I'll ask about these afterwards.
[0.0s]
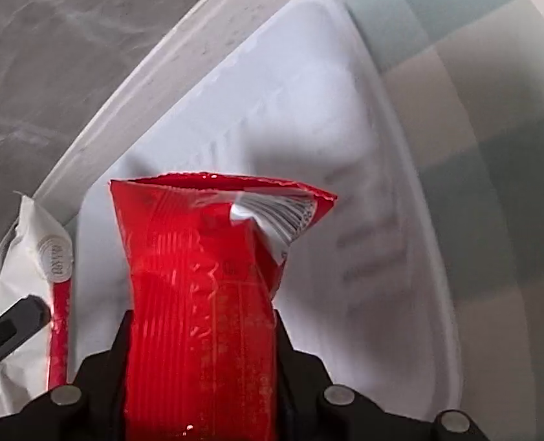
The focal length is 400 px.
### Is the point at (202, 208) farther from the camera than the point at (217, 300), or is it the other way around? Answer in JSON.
{"value": "point at (202, 208)"}

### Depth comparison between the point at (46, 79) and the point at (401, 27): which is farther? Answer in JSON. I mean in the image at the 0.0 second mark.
{"value": "point at (46, 79)"}

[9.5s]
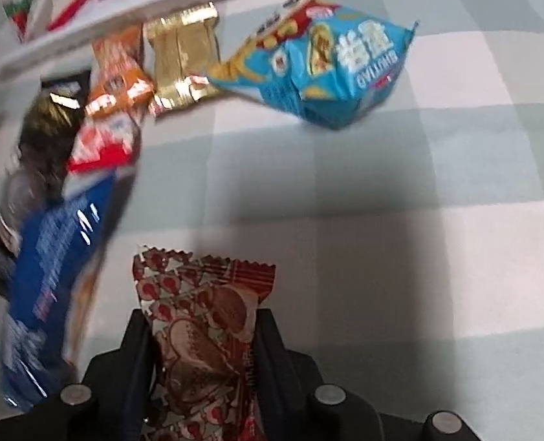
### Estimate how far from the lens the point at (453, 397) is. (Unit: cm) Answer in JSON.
{"value_cm": 13.1}

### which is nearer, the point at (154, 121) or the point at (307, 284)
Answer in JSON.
{"value": "point at (307, 284)"}

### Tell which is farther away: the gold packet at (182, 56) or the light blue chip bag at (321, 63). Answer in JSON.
{"value": "gold packet"}

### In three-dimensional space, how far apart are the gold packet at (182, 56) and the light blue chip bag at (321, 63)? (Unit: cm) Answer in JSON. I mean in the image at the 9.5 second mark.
{"value_cm": 9.8}

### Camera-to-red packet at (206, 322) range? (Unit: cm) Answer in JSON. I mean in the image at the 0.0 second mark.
{"value_cm": 8.9}

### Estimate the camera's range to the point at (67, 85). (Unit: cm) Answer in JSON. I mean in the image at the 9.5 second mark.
{"value_cm": 21.6}

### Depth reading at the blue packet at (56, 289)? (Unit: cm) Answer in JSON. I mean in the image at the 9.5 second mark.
{"value_cm": 15.8}

